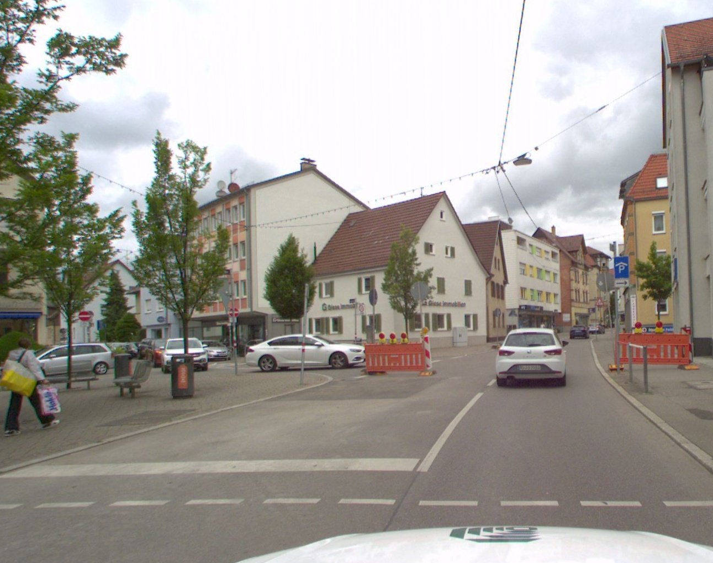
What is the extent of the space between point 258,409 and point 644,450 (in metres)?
7.62

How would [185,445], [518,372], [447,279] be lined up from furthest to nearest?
[447,279]
[518,372]
[185,445]

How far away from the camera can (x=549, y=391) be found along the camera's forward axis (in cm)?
1126

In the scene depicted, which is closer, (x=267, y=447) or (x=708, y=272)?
(x=267, y=447)

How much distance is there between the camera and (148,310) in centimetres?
5951

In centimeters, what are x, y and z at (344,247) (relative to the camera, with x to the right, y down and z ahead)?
(-50, -245, 4161)

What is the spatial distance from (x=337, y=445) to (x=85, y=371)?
14.6m

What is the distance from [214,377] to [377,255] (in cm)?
1737

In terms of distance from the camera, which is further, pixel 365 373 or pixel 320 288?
pixel 320 288

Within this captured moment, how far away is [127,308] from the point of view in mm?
74947

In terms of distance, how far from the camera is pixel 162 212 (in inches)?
647

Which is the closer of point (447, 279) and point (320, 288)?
point (447, 279)

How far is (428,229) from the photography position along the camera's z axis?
3676 centimetres

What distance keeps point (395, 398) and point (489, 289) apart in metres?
35.8

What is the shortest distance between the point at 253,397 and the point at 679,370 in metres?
11.4

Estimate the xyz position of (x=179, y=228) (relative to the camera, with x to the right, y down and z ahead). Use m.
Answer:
(-4.76, -1.42, 17.11)

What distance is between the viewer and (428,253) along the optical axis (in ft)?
120

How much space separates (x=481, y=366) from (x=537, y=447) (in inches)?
531

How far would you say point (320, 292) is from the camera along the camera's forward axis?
40102mm

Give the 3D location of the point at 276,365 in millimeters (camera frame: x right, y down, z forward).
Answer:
(-2882, 3327, 22343)

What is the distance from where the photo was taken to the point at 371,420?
8818 millimetres

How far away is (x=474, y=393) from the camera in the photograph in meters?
11.4

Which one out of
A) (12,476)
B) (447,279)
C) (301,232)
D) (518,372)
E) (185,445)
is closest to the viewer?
(12,476)
